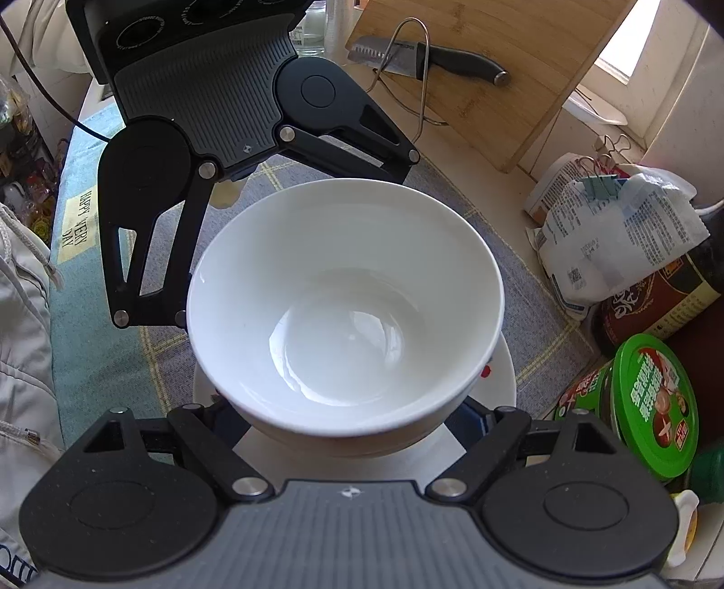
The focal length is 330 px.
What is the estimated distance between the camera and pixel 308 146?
13.7 centimetres

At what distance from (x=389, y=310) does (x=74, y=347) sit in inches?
10.24

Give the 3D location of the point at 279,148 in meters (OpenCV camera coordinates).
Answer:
(-0.031, -0.071, 0.133)

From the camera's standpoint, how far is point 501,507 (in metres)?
0.046

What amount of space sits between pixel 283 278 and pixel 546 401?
0.207m

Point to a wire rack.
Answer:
(416, 68)

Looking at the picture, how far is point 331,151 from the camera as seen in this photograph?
14.3 cm

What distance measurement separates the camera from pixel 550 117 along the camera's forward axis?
0.707 feet

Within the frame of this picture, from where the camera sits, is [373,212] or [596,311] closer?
[373,212]

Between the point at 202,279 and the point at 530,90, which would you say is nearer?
the point at 202,279

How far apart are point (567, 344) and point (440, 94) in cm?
27.8

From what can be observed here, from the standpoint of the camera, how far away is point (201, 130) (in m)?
0.114

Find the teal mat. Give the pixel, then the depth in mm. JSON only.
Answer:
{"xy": [77, 272], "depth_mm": 247}

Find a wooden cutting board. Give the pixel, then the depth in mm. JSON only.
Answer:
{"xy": [521, 68], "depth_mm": 215}

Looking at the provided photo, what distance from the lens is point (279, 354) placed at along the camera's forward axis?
13.2 centimetres

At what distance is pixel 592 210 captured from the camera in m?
0.212

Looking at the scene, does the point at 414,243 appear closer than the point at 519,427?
No

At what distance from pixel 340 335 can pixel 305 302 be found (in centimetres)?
2.2

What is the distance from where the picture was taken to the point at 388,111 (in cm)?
39.0

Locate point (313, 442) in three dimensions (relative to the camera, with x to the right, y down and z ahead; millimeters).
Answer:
(-9, 34, 82)
